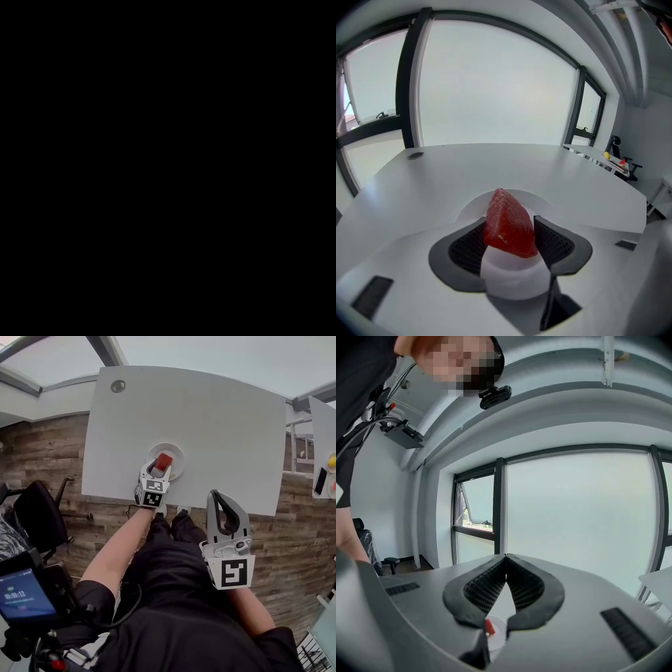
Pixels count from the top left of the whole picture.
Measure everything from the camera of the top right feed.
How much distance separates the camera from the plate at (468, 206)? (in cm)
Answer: ~14.5 cm
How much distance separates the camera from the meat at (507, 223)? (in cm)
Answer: ~7.5 cm
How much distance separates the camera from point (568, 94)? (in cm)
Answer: ~85.8 cm
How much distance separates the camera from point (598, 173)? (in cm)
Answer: ~32.5 cm
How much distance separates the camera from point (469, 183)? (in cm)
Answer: ~21.4 cm
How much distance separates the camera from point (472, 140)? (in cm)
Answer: ~76.8 cm
